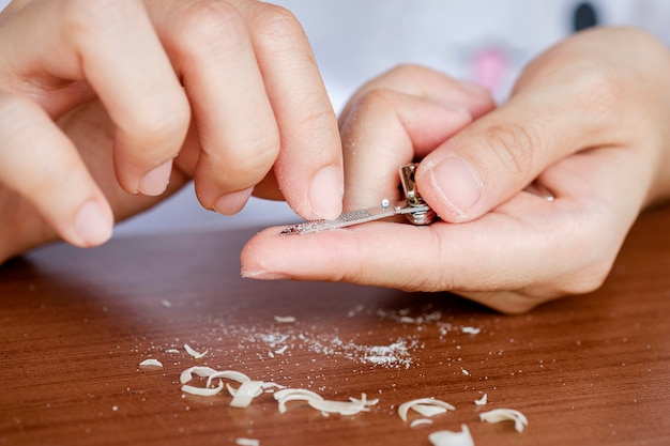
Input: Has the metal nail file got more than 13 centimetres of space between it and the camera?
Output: yes
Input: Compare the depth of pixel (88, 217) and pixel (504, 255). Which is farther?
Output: pixel (504, 255)
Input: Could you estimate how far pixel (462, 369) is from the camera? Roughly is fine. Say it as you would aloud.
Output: twenty-six centimetres
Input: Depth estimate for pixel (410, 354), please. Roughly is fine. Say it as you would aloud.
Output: twenty-seven centimetres
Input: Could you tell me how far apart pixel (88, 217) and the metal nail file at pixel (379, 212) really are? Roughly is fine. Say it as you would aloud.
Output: eight centimetres
